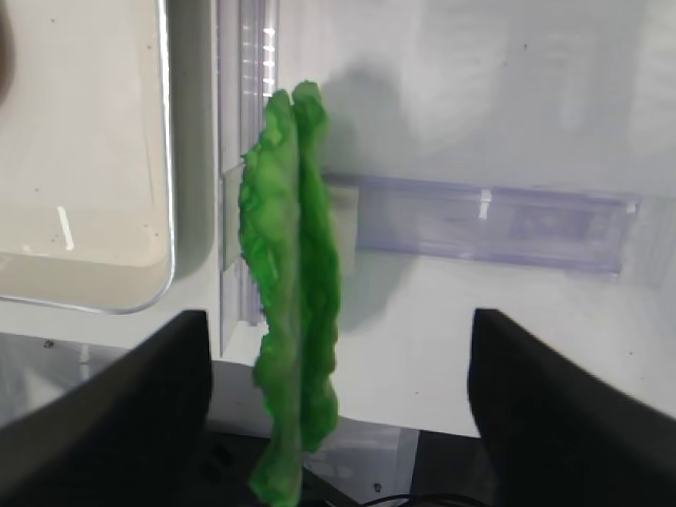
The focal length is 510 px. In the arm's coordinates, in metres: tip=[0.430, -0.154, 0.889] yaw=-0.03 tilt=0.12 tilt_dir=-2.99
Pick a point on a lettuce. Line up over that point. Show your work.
Lettuce: at (294, 306)
Where the gripper would land: (345, 312)
Gap right in the image ≈ -0.010 m
Gap up in the image ≈ 0.010 m
Image right, in the arm's axes = (cos(yaw), sin(yaw)) = (cos(-0.03), sin(-0.03)) = (1.000, -0.030)
Image up, in the arm's axes = (-sin(yaw), cos(yaw)) = (0.030, 1.000)
Move = gap right × image right + gap up × image up = -0.010 × (1.000, -0.030) + 0.010 × (0.030, 1.000) = (-0.010, 0.010) m
Goal = tip + move = (0.430, -0.154) + (-0.010, 0.010) = (0.420, -0.144) m
Length of the move = √((-0.010)² + 0.010²) = 0.014 m
Already lined up (within 0.02 m)? 0.014 < 0.02, so yes
